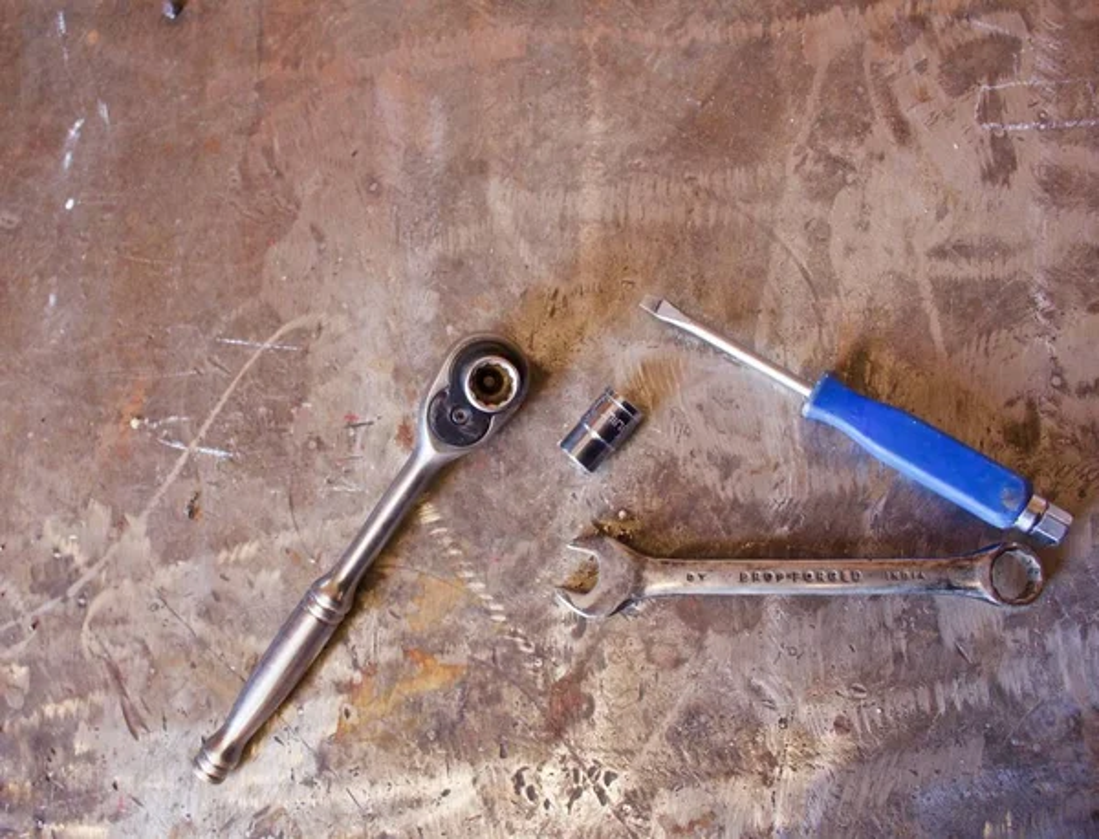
<question>From the camera, how far is the screwdriver seen at [902, 444]? Round it.</question>
<answer>16 in</answer>
<question>Let me know the depth of the hand tool seen at [799, 576]. Round it.</question>
<answer>17 in</answer>
<question>Distance of the chrome ratchet knurled grip seen at [330, 596] from the lens? Round it.</question>
<answer>17 in</answer>
<question>Need depth of the point at [632, 79] from the camera. Round it.</question>
<answer>18 in</answer>
<question>Guess how far the point at [772, 583] is from the lens. Round it.</question>
<answer>17 in</answer>
<question>What is the depth value of the point at [266, 202]? Round it.</question>
<answer>18 in</answer>
<question>Looking at this photo, what's the depth of the point at [240, 83]? Round it.</question>
<answer>18 in</answer>
